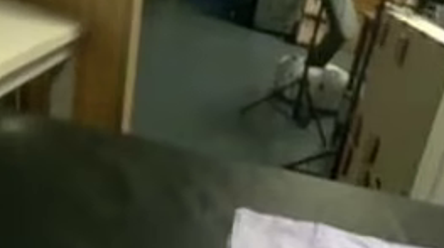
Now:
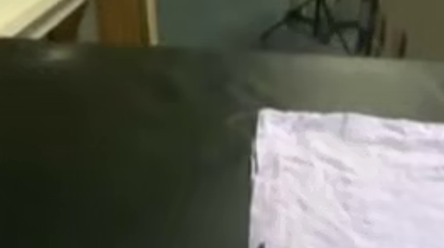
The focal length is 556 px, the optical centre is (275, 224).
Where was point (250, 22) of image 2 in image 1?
[233, 95]
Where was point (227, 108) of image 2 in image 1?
[178, 218]
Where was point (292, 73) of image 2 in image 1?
[255, 185]
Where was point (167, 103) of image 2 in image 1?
[116, 203]
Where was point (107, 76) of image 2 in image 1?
[59, 160]
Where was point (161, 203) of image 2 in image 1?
out of view
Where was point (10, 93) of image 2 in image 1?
out of view
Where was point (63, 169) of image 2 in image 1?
out of view
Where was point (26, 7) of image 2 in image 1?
out of view
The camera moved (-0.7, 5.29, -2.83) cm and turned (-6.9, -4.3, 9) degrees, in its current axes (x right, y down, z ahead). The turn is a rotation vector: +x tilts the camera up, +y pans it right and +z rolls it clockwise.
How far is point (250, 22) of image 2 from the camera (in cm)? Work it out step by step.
In image 1: (233, 95)
Lens distortion: small
With the camera's turn undone = (233, 95) rotated by (6.9, 4.3, -9) degrees = (248, 28)
Shift in y = 28 − 22 = 6 px, too small to triangulate
Depth ≈ 363.9 cm
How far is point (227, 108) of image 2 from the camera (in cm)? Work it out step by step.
In image 1: (178, 218)
Lens distortion: small
With the camera's turn undone = (178, 218) rotated by (6.9, 4.3, -9) degrees = (215, 163)
Shift in y = 163 − 108 = 55 px
Pixels from centre = 163 − 224 = -61 px
Depth = (focal length × move down − pixels from centre × move ahead) ÷ shift = (556 × 5.29 − (-61) × (-2.83)) ÷ 55 = (2941.24 − 172.63) ÷ 55 = 2768.61 ÷ 55 = 50.3 cm
